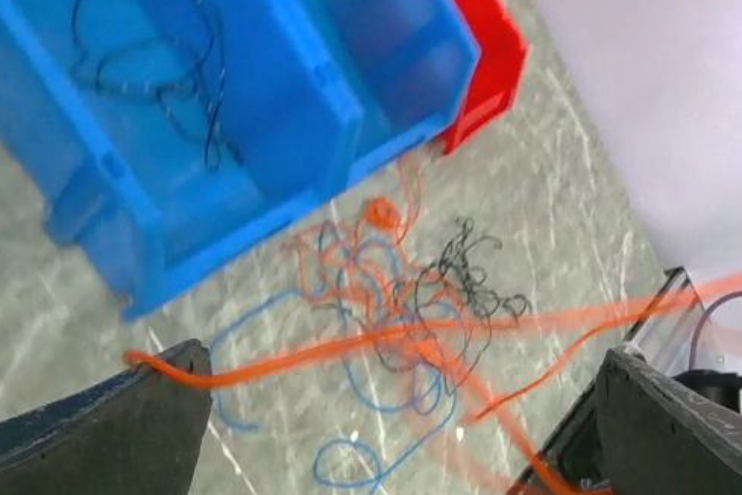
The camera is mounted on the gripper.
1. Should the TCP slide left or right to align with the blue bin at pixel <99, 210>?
Left!
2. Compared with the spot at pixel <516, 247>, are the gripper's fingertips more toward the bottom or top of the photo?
The gripper's fingertips are closer to the bottom edge than the spot at pixel <516, 247>.
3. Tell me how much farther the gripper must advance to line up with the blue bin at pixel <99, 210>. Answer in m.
0.145 m from the fingertips.
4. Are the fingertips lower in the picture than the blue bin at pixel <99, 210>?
Yes.
